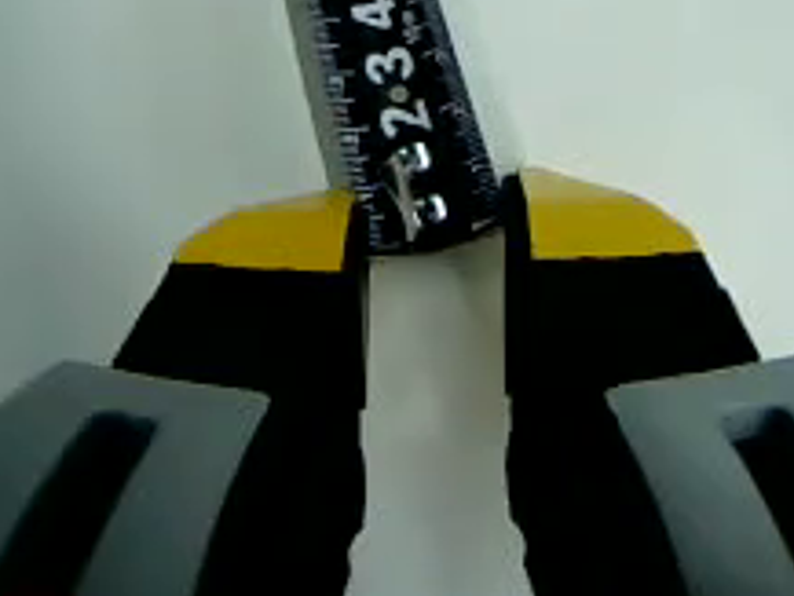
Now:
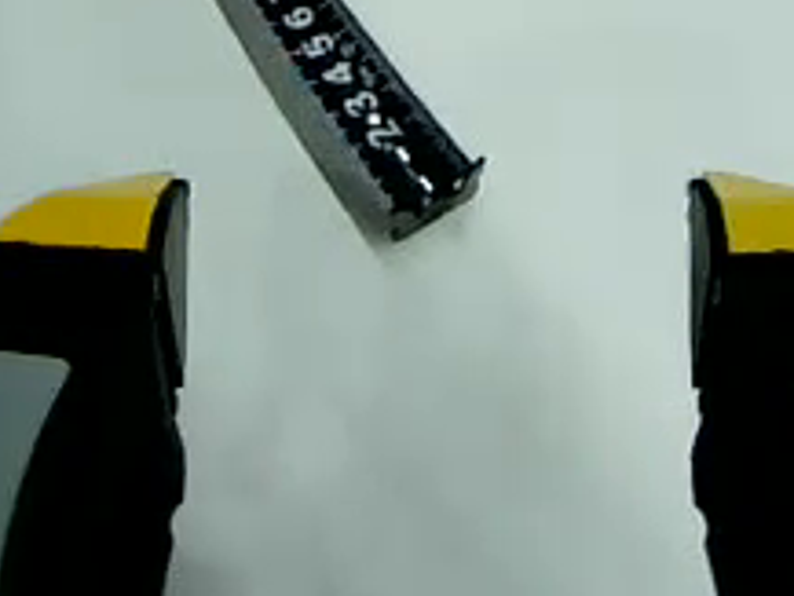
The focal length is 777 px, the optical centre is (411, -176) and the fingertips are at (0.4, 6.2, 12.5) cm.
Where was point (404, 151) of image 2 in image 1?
[424, 150]
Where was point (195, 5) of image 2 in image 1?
out of view
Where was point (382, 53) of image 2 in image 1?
out of view
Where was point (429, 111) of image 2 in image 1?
[471, 109]
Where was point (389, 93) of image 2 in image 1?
[430, 62]
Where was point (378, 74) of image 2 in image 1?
[425, 30]
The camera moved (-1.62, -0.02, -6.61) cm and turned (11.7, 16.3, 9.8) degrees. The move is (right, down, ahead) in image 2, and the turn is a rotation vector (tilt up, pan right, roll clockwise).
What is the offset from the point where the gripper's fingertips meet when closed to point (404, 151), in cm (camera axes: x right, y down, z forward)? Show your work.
In image 1: (424, 150)
Lens distortion: significant, but it mostly cancels in the depth
With the camera's turn undone = (424, 150) rotated by (-11.7, -16.3, -9.8) degrees = (266, 382)
Parallax in y = 382 - 151 = 231 px
Pixels from centre = 382 - (-176) = 558 px
Depth = (focal length * move down - pixels from centre * move ahead) / parallax = (777 * (-0.02) - 558 * (-6.61)) / 231 = (-15.54 - (-3688.38)) / 231 = 3672.84 / 231 = 15.9 cm
Right of the camera ≈ -0.2 cm
Down from the camera ≈ 7.2 cm
From the fingertips = (right, down, depth) - fingertips = (-0.2, 7.2, 15.9) - (0.4, 6.2, 12.5) = (-0.6, 1.0, 3.4) cm
Would the fingertips close on that exact spot? no
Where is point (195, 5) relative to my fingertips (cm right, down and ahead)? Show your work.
In image 1: out of view, so can't triangulate
Depth by eye ≈ 21.1 cm
Right of the camera ≈ -6.1 cm
Down from the camera ≈ 5.2 cm
From the fingertips = (right, down, depth) - fingertips = (-6.1, 5.2, 21.1) - (0.4, 6.2, 12.5) = (-6.5, -1.0, 8.6) cm
Would the fingertips close on that exact spot? no
